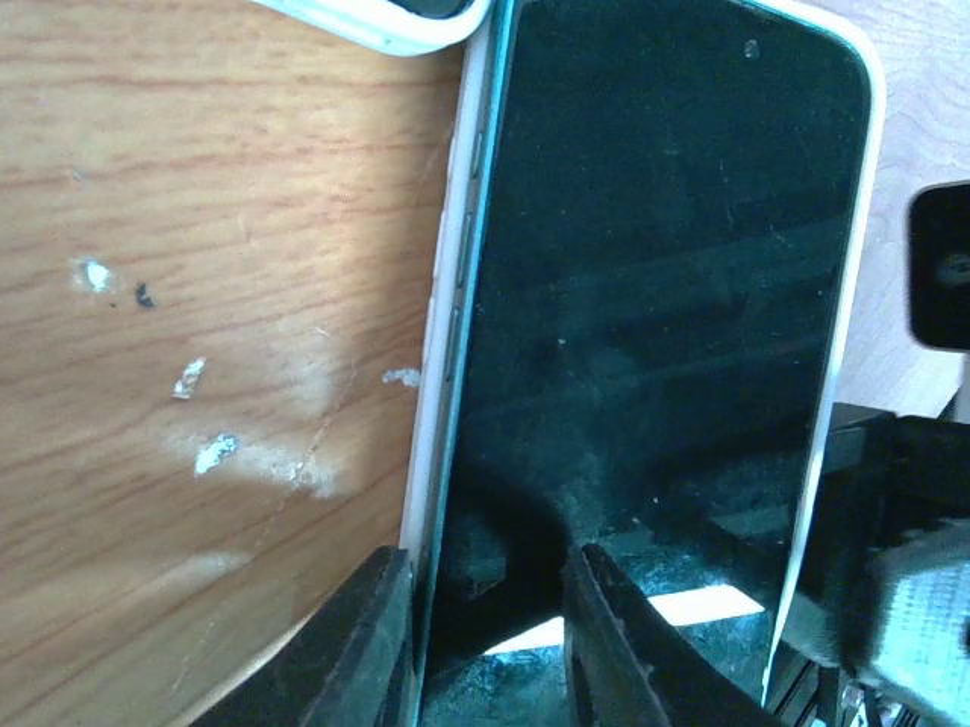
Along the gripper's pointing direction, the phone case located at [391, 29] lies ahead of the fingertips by 1.8 centimetres.
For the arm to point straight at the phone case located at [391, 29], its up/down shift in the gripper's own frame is 7.9 centimetres up.
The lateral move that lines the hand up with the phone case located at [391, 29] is 1.3 centimetres left.
